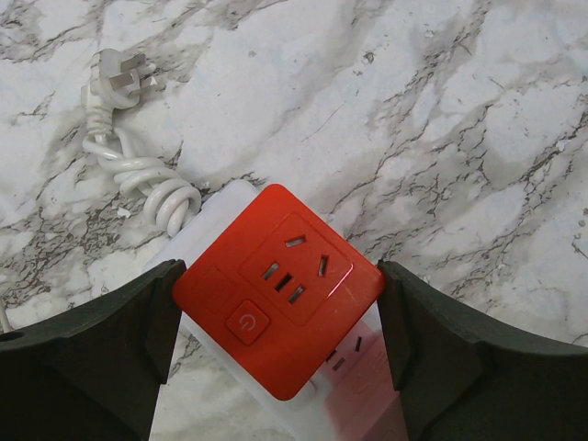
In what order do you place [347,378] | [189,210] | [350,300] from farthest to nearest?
[189,210] → [347,378] → [350,300]

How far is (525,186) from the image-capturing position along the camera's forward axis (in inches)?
8.88

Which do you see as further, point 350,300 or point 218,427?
point 218,427

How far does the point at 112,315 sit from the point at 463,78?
0.776 ft

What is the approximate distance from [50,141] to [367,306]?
0.226m

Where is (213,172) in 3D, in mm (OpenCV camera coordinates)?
(-53, -33, 228)

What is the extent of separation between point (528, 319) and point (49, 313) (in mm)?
303

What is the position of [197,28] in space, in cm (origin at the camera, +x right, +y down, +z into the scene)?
(-6.4, -12.7, 23.1)

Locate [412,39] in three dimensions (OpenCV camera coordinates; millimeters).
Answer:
(74, -119, 229)

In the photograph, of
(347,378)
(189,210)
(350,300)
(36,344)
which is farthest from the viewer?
(189,210)

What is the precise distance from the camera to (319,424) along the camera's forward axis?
188 millimetres

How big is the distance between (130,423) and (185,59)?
0.688 feet

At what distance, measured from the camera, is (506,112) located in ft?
0.745

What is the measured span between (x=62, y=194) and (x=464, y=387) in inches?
9.71

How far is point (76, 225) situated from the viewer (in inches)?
8.97

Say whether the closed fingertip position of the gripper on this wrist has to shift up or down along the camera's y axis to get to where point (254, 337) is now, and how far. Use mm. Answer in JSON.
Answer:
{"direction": "down", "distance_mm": 22}

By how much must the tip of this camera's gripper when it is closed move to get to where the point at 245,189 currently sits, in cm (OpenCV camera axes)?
(-2.3, -3.9, 5.8)

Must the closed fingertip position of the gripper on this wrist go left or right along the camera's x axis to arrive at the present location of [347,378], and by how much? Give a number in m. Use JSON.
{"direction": "right", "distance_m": 0.032}

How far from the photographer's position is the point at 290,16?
23.1 cm

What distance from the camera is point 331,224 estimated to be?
0.226m

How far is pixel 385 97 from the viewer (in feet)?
0.749

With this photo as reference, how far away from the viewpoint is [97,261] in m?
0.227

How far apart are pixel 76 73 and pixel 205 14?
0.092 meters

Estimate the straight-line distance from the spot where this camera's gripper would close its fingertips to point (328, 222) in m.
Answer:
0.084

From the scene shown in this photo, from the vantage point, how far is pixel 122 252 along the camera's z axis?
0.227 m

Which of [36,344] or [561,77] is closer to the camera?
[36,344]

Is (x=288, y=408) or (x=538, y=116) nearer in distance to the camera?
(x=288, y=408)
